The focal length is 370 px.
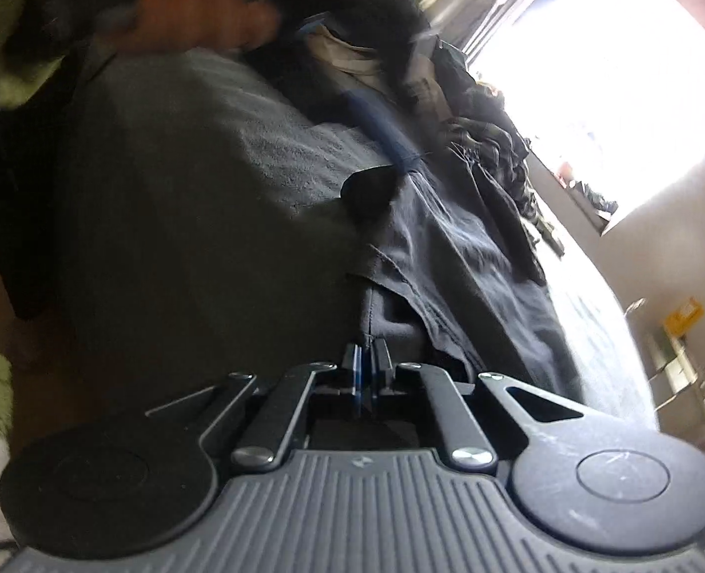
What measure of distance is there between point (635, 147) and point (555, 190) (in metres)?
1.028

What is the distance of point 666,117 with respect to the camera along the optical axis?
1.867 metres

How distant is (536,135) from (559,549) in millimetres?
2989

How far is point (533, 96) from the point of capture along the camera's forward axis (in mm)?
2300

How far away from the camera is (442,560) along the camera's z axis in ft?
0.125

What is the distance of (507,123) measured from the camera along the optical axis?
711mm

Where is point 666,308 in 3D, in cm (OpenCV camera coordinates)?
(202.3, 17.9, 175.7)

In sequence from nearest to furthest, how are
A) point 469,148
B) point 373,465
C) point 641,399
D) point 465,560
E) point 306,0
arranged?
point 465,560 → point 373,465 → point 306,0 → point 469,148 → point 641,399

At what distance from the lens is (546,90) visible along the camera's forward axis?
7.372 feet

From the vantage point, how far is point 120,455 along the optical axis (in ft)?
0.173

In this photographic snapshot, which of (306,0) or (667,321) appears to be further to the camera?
(667,321)

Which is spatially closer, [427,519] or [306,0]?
[427,519]

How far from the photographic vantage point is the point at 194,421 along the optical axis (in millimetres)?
68

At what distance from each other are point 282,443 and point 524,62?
3.039 m

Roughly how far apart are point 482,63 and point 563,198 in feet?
3.640

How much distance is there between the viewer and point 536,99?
2302 millimetres

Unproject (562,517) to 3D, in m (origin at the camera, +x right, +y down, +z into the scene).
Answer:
(0.031, 0.035, 0.041)
